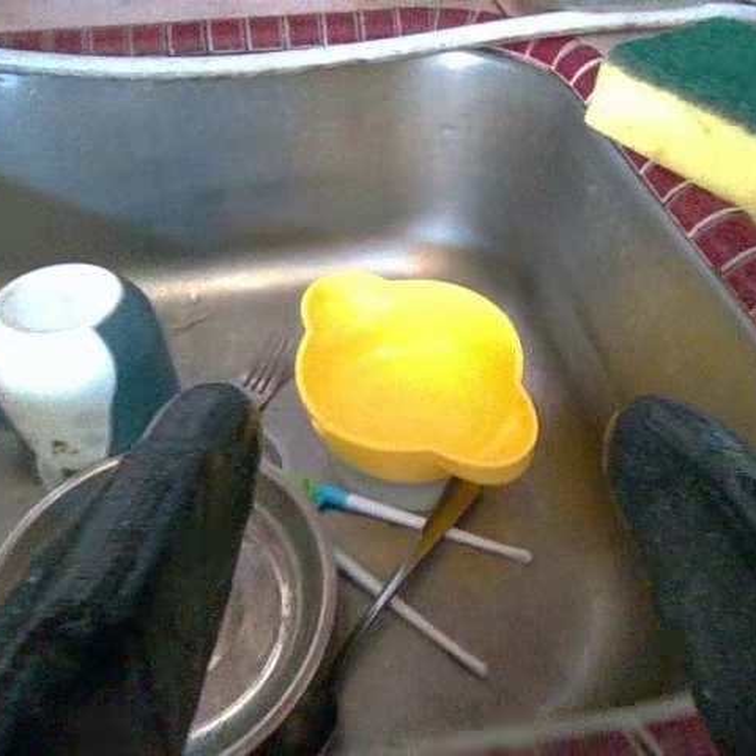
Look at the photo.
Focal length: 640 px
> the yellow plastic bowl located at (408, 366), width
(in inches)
4.0 in
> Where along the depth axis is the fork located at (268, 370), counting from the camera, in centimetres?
36.3 cm
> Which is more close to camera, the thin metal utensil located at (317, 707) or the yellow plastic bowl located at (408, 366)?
the thin metal utensil
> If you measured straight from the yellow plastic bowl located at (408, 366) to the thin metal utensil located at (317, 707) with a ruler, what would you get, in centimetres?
15.2 cm
